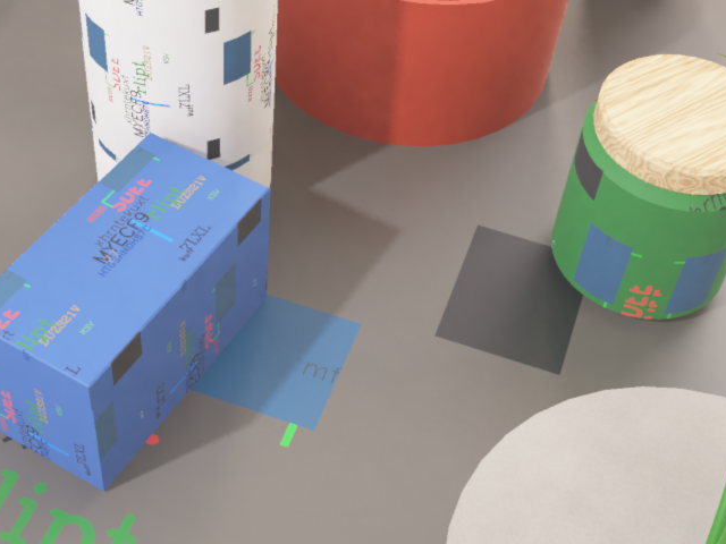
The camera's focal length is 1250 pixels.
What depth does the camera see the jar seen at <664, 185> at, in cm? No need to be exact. 54 cm
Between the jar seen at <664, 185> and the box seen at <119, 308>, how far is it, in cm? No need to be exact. 23 cm
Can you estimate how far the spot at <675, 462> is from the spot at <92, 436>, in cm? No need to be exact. 23 cm
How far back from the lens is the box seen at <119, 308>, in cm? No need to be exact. 49 cm
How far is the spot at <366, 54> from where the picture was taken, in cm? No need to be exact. 63 cm
